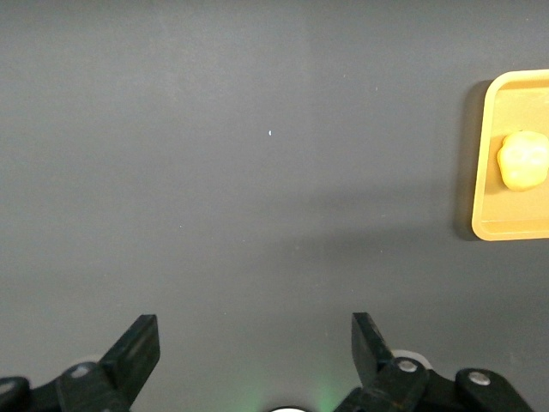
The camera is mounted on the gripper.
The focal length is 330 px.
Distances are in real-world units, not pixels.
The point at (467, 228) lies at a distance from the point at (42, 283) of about 0.760 m.
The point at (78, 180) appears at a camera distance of 0.547 m.
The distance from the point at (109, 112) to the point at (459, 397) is 0.568 m.
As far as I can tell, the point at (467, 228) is 0.571 m from the camera.
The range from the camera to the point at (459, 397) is 0.096 m.
